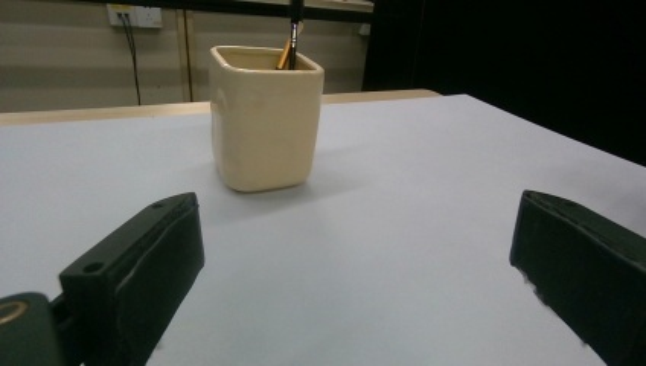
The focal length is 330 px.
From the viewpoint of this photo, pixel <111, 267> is 5.7cm away.
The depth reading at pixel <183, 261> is 7.9cm.
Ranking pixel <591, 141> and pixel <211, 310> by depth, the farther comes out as pixel <591, 141>.
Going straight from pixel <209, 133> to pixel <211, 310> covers 24.4cm.
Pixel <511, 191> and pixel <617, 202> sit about 13.2cm from each other.
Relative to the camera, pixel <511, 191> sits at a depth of 36.8cm.
